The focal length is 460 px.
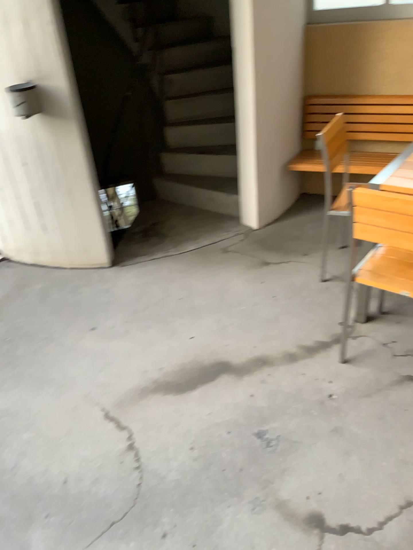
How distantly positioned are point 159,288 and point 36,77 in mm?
1339

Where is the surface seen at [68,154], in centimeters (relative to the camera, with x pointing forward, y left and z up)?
(265, 79, 66)

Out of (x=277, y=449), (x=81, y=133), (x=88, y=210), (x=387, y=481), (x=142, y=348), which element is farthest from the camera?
(x=88, y=210)

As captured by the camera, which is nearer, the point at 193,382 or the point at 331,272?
the point at 193,382

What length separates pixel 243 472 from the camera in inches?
64.5

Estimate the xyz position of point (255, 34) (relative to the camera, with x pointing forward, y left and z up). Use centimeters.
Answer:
(282, -31, 144)

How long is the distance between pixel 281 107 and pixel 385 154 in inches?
31.6

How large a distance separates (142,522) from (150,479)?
0.52 feet

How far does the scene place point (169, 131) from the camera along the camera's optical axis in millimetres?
3994

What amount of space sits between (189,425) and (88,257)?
4.96 feet

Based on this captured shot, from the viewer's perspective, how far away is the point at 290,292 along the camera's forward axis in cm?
263

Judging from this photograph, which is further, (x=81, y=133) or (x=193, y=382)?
(x=81, y=133)

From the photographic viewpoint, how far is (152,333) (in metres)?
2.40

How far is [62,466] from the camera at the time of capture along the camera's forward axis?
5.66ft

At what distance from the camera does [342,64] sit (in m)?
3.25

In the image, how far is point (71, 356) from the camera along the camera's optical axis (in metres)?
2.28

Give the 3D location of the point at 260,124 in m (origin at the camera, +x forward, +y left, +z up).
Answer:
(3.11, -0.37, 0.98)

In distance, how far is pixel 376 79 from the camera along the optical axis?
319cm

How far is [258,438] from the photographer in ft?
5.78

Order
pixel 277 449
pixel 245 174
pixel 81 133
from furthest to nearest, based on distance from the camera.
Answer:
pixel 245 174 → pixel 81 133 → pixel 277 449

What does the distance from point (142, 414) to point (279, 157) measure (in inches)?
87.4

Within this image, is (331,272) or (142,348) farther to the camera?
(331,272)

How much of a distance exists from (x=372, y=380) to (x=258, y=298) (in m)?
0.82
